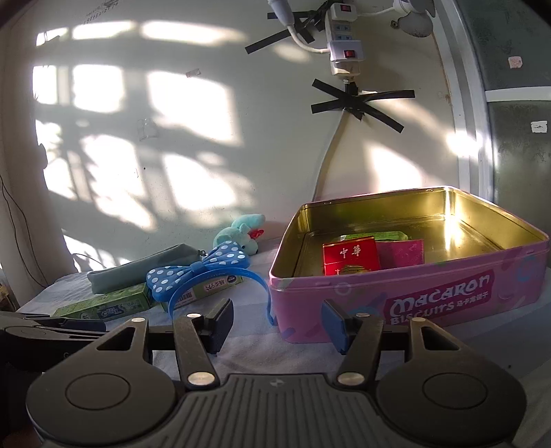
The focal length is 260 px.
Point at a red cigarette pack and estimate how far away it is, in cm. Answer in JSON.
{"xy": [351, 257], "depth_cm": 24.9}
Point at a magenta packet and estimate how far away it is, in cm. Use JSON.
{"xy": [401, 253], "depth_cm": 25.6}
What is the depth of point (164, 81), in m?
0.427
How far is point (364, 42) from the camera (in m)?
0.394
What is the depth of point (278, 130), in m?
0.472
